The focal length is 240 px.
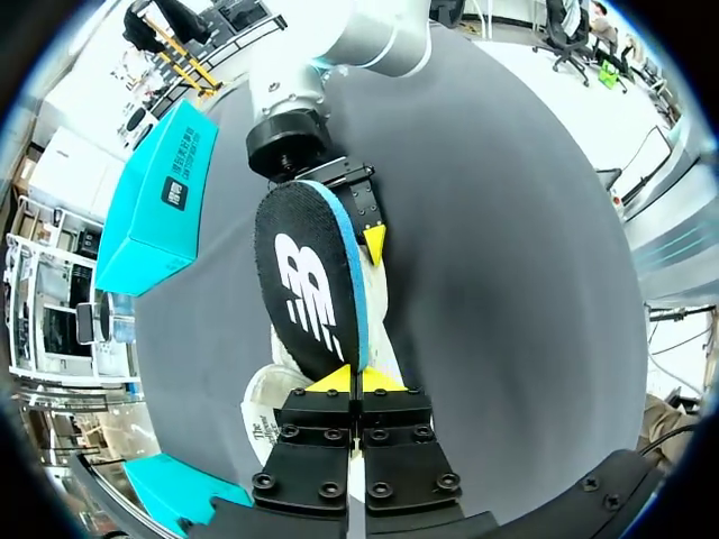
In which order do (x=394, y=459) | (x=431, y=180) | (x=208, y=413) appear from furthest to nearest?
(x=208, y=413)
(x=431, y=180)
(x=394, y=459)

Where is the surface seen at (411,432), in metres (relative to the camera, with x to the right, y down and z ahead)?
(0.018, 0.054, 0.067)

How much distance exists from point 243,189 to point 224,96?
0.509 m

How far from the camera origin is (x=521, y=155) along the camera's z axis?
228 mm

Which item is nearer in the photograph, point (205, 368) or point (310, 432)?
point (310, 432)

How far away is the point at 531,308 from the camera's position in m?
0.198

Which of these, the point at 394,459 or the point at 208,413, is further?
the point at 208,413

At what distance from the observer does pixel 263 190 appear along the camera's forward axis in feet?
1.064

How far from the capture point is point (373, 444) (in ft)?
0.207

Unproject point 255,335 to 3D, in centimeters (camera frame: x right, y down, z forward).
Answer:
(-13.0, 7.7, 27.8)

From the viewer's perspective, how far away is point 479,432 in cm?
18.5

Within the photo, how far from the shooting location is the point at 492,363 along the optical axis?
19.9 centimetres

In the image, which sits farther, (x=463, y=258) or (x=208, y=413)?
(x=208, y=413)

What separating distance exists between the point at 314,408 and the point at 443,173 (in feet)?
0.896

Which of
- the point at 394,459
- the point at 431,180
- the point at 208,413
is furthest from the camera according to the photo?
the point at 208,413

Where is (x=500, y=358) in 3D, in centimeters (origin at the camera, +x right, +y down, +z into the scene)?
(14.4, 8.4, 19.8)

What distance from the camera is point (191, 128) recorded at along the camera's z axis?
34.3 centimetres

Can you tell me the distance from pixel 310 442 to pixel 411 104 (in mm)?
401

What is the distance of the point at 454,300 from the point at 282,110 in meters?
0.270

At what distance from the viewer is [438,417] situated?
202 millimetres

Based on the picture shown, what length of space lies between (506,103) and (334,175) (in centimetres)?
31.5

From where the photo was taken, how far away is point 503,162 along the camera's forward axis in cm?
23.4

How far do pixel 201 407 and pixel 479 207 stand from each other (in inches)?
19.37
